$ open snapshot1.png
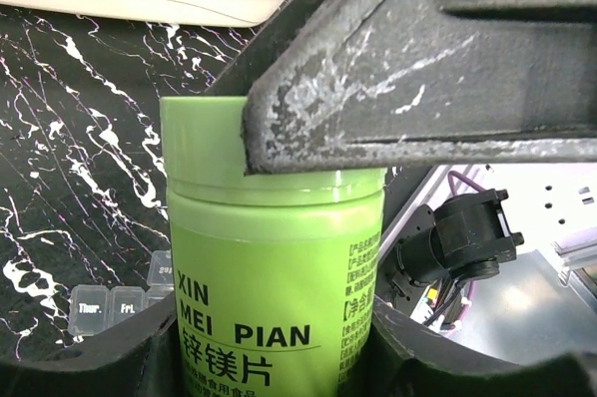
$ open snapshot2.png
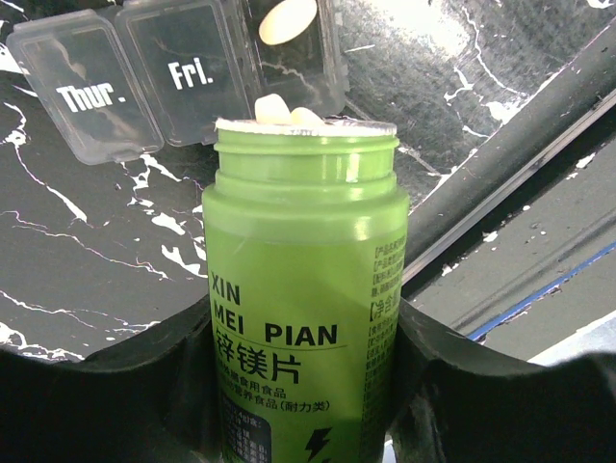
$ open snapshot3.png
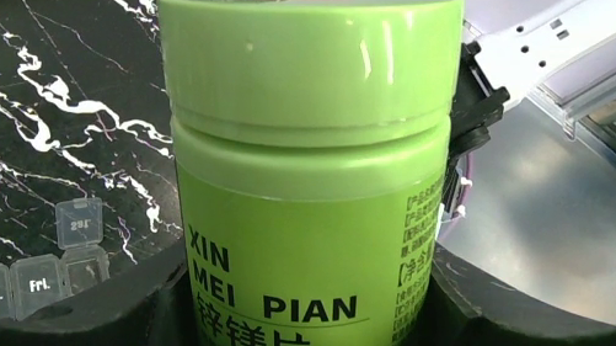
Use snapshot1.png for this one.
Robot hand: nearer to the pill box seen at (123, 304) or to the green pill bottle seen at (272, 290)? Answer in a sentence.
Looking at the pill box seen at (123, 304) and the green pill bottle seen at (272, 290), the one closer to the robot's fingers is the green pill bottle.
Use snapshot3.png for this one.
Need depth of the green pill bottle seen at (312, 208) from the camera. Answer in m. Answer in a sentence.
The green pill bottle seen at (312, 208) has a depth from the camera of 0.070 m.
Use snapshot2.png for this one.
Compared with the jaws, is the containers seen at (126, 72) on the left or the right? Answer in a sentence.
To line up with the containers seen at (126, 72), the gripper must shift left.
